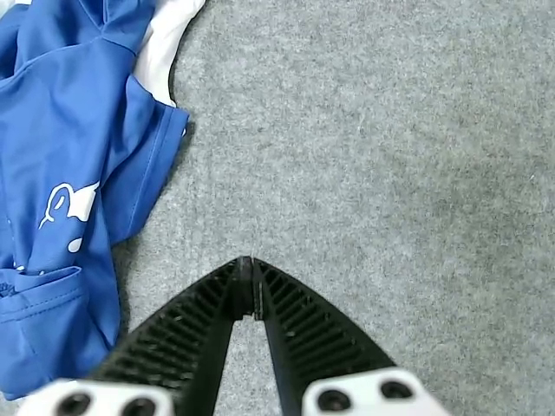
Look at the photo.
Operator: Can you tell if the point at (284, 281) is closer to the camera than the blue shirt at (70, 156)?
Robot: Yes.
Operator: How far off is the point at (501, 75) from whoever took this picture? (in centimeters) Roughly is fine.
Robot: 30 cm.
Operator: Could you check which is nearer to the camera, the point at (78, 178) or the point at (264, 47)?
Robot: The point at (78, 178).
